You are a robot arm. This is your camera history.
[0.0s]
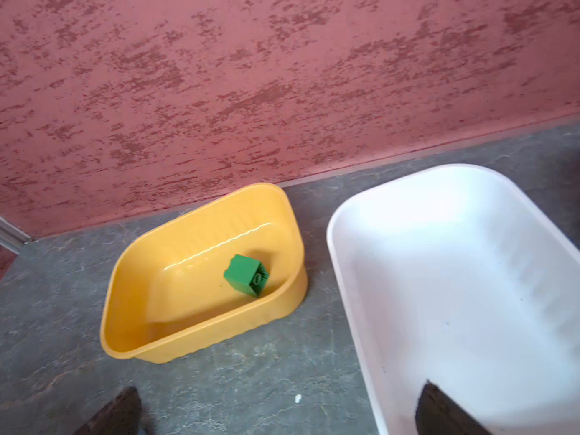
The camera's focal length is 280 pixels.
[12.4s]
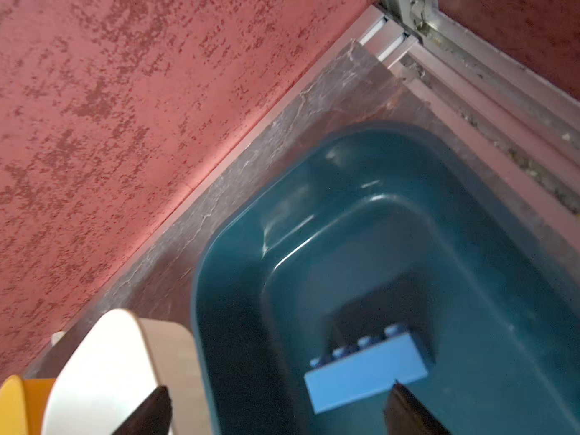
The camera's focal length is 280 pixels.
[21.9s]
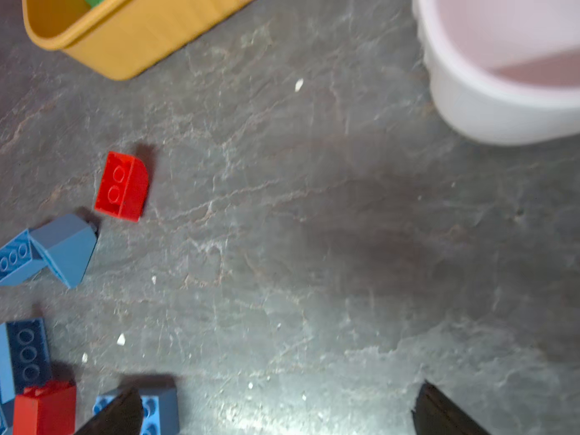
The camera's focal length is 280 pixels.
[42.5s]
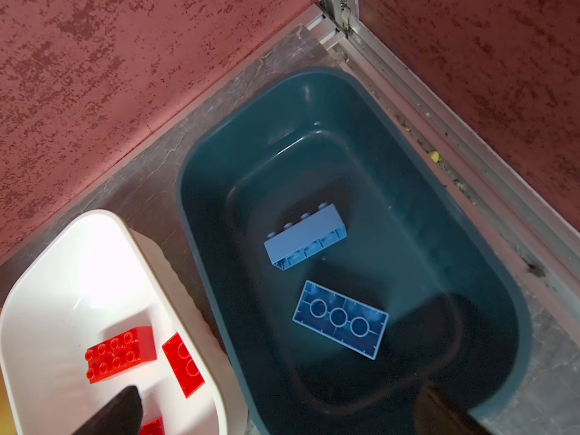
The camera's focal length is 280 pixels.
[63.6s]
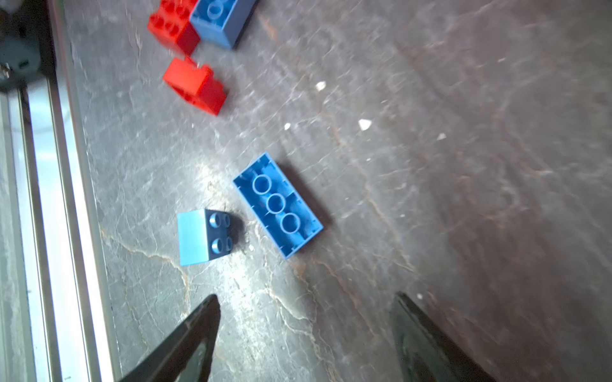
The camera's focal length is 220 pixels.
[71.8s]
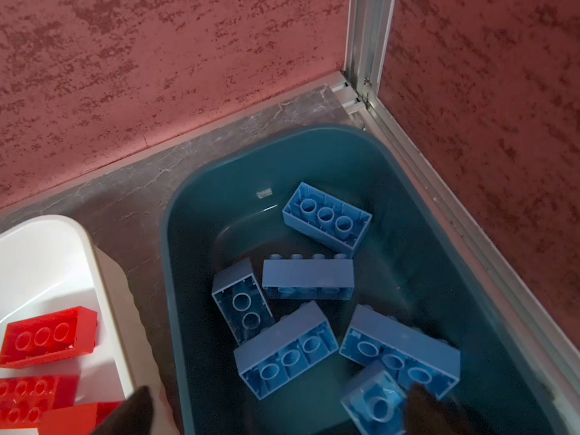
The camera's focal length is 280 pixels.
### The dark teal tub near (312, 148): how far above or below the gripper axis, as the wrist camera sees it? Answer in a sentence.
Moving 2.0 inches up aligns it.

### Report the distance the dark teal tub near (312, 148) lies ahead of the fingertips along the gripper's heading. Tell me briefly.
6.4 inches along the approach axis.

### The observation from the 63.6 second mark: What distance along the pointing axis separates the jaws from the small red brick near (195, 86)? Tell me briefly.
4.3 inches forward.

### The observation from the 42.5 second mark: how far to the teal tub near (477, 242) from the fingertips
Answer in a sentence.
It's 5.4 inches.

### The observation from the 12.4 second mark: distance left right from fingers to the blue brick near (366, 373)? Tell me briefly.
About 1.9 inches right.

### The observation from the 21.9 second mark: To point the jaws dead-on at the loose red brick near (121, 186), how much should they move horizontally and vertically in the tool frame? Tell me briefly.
5.0 inches left and 0.8 inches up in the gripper frame.

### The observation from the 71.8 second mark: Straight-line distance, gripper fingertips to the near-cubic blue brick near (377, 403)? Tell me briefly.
About 4.0 inches.

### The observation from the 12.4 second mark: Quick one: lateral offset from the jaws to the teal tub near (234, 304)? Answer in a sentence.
I'd say 1.1 inches left.

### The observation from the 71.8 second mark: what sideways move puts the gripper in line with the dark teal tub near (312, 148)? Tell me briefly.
1.2 inches right, roughly.

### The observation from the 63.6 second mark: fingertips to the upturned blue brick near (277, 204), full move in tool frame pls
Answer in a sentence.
The move is 0.6 inches left, 0.2 inches up and 2.8 inches forward.

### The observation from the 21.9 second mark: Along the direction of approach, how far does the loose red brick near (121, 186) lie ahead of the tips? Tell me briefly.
Approx. 6.7 inches.

